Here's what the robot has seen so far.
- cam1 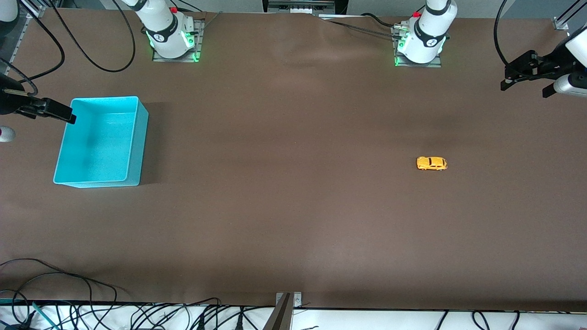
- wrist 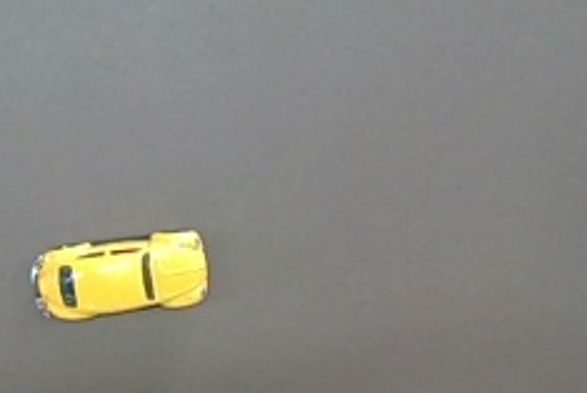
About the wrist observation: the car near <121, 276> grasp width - 4.4cm.
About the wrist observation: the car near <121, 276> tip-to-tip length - 10.7cm.
